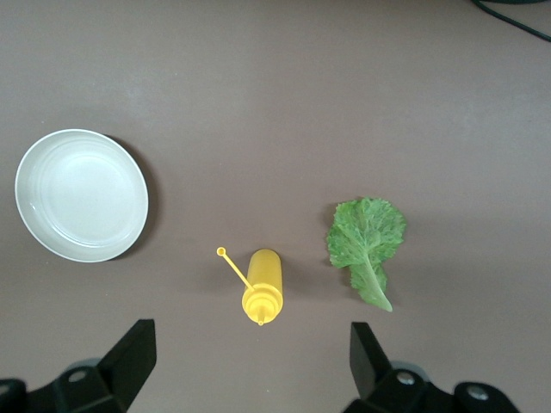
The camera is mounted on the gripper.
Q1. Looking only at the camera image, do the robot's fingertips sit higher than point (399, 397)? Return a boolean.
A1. True

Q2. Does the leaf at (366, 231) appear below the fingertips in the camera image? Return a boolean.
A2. False

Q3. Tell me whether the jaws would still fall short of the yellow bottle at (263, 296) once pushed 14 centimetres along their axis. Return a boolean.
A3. True

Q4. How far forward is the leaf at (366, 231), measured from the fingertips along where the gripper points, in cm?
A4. Approx. 32.7 centimetres

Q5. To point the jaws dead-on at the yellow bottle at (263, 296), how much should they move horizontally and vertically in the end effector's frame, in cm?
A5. Left: 0.4 centimetres / down: 6.5 centimetres

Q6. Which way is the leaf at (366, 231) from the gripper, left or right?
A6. Right

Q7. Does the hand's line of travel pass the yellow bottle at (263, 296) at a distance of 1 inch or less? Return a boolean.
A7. False

